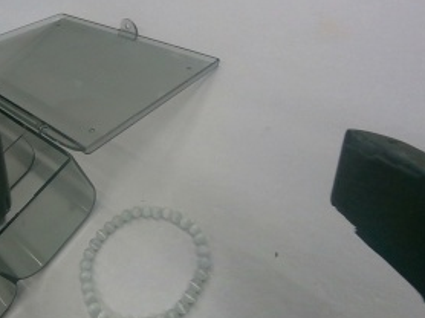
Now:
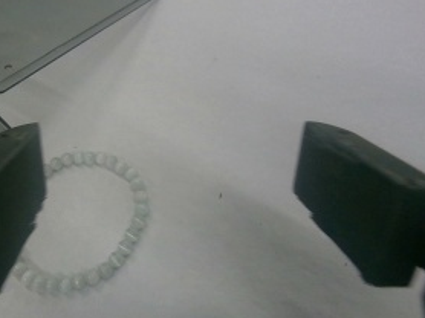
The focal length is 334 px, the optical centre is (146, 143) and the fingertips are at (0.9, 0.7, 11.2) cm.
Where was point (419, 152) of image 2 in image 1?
out of view
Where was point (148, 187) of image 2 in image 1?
[209, 241]
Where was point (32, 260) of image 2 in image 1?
[105, 302]
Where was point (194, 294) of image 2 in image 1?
out of view
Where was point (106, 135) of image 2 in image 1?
[170, 191]
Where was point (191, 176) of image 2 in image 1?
[249, 234]
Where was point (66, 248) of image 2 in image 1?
[136, 293]
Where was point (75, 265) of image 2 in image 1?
[144, 309]
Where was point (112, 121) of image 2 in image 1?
[176, 180]
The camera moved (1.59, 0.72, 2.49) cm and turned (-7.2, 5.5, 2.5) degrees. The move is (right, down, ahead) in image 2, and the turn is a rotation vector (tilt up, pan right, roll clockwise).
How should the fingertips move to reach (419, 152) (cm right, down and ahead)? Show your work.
Same point in image 1: out of view, so can't triangulate
Depth by eye ~ 12.9 cm
Right of the camera ~ 10.7 cm
Down from the camera ~ 0.3 cm
From the fingertips = (right, down, depth) - fingertips = (10.7, 0.3, 12.9) - (0.9, 0.7, 11.2) = (9.8, -0.4, 1.7) cm
Would closing now pinch that exact spot? no
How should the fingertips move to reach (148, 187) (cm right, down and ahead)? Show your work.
Same point in image 1: (209, 241)
Lens distortion: small
Without the rotation = (209, 241) rotated by (7.2, -5.5, -2.5) degrees = (178, 194)
Parallax in x = 178 - 148 = 30 px
Pixels from centre = 178 - 146 = 32 px
Depth = (focal length * move right - pixels from centre * move ahead) / parallax = (334 * 1.59 - 32 * 2.49) / 30 = (531.06 - 79.68) / 30 = 451.38 / 30 = 15.0 cm
Right of the camera = (x - centre x) * depth / focal length = (148 - 146) * 15.0 / 334 = 0.1 cm
Down from the camera = (y - centre y) * depth / focal length = (187 - 143) * 15.0 / 334 = 2.0 cm
From the fingertips = (right, down, depth) - fingertips = (0.1, 2.0, 15.0) - (0.9, 0.7, 11.2) = (-0.8, 1.3, 3.8) cm
Would closing now pinch that exact spot? no
